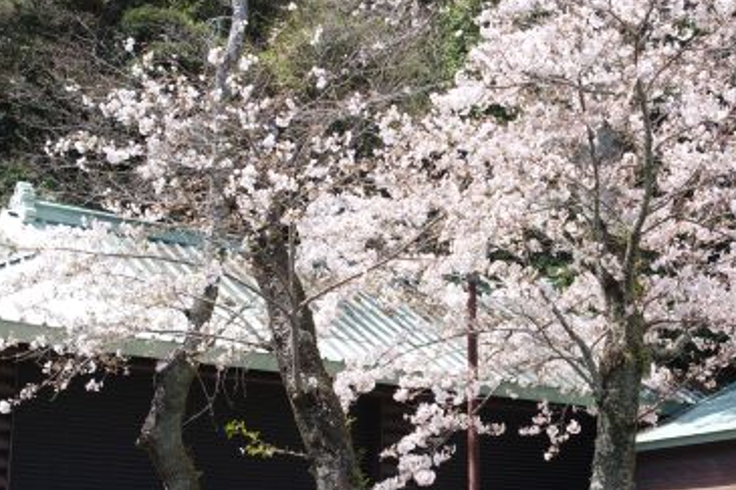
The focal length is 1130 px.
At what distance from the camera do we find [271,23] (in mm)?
26825

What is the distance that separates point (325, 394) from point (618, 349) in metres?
2.31

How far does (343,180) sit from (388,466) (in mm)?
5201

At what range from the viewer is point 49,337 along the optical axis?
1224 cm

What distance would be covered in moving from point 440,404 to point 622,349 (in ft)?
16.8

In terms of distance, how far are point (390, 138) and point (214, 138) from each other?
7.29 ft

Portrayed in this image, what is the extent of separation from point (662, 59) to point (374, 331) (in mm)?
8211

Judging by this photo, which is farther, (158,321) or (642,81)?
(158,321)

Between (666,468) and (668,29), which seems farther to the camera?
(666,468)

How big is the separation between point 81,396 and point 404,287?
14.7ft

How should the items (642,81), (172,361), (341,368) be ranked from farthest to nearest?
(341,368) > (172,361) > (642,81)

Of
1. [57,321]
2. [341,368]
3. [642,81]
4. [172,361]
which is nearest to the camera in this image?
[642,81]

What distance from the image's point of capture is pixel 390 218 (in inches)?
475

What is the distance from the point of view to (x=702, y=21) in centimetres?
1013

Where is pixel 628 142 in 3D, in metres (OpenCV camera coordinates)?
(2.60, -1.03, 11.23)

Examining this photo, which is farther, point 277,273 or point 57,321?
point 57,321

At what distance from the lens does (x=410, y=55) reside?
20.8m

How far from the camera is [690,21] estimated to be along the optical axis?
450 inches

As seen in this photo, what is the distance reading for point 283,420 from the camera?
616 inches

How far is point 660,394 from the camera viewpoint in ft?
53.1

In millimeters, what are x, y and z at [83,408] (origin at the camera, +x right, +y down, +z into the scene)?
(-3505, 2022, 14245)

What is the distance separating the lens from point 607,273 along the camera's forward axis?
31.0ft

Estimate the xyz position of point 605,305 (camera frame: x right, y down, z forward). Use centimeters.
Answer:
(208, 53, 980)
